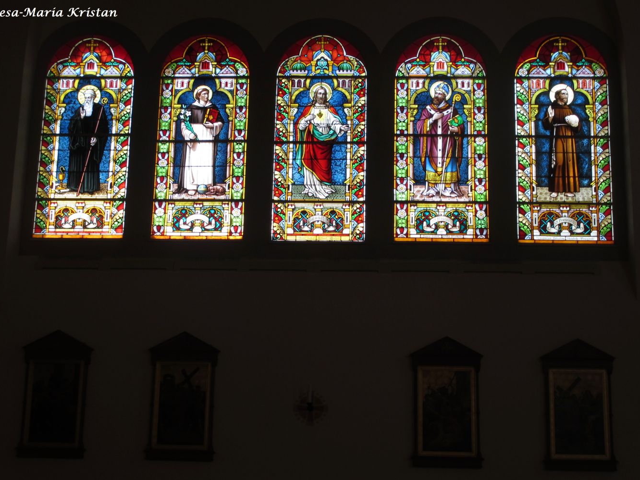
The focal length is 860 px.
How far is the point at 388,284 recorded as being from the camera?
9.24 metres

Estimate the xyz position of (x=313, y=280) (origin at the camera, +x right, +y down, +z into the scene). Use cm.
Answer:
(-8, 44, 927)

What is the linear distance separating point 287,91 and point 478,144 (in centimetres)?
229

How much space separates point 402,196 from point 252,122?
6.30 ft

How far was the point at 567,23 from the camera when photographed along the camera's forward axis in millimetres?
9930

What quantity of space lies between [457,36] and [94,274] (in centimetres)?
495

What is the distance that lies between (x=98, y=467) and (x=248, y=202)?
3244 mm

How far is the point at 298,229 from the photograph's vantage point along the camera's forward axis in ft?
31.5

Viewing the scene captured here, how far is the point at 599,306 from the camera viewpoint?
909 cm

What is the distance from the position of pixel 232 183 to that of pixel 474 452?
12.9 feet

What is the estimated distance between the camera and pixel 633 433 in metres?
8.71

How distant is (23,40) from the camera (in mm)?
9826

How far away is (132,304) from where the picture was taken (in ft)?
30.5

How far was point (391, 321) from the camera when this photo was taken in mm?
9127

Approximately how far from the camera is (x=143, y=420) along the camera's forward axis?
897 cm

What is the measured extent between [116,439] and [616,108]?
657 cm

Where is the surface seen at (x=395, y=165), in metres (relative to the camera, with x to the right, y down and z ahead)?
(0.85, -0.84, 9.73)

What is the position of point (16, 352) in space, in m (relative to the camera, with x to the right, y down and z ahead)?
(-3.23, 1.20, 9.13)
